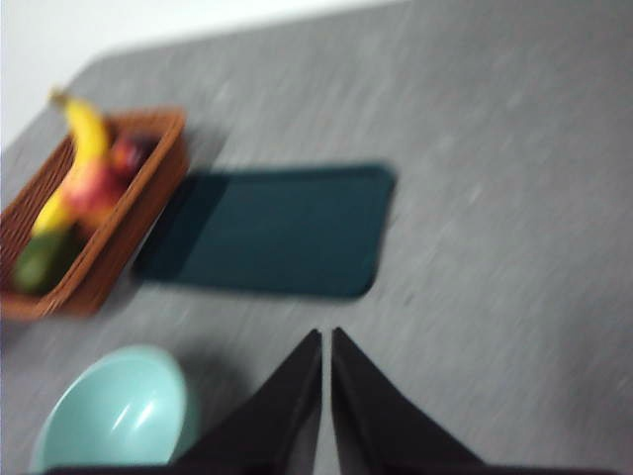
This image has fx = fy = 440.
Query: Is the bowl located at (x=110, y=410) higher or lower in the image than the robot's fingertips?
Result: lower
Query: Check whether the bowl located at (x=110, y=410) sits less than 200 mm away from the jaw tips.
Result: no
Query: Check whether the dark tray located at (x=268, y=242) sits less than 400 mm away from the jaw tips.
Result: yes
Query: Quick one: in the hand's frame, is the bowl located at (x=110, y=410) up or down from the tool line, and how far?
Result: down 189 mm
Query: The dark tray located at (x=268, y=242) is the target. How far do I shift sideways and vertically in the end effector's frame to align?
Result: left 56 mm / down 94 mm
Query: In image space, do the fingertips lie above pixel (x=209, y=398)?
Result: yes
